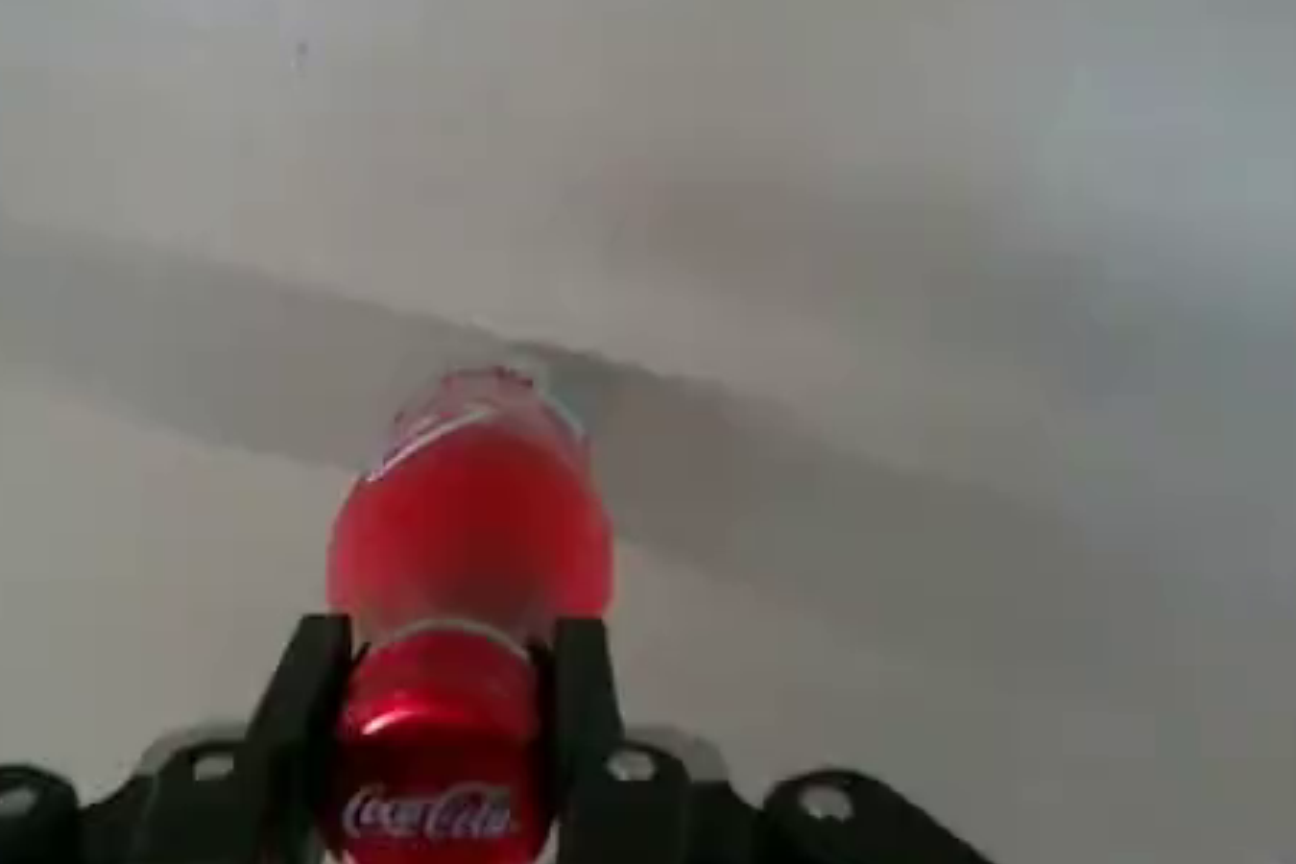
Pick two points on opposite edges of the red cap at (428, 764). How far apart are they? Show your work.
True size ≈ 2.2 cm
Edges: (338, 764), (540, 764)
Apparent size = 540 - 338 = 202 px
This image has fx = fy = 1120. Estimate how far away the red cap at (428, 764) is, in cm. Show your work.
Distance = focal length · true size / apparent size = 1120 · 2.2 / 202 = 12.2 cm
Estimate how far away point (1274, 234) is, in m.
0.299
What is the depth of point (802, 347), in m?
0.315
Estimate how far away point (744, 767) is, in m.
0.345
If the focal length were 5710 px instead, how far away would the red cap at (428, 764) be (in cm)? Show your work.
Distance = focal length · true size / apparent size = 5710 · 2.2 / 202 = 62.2 cm
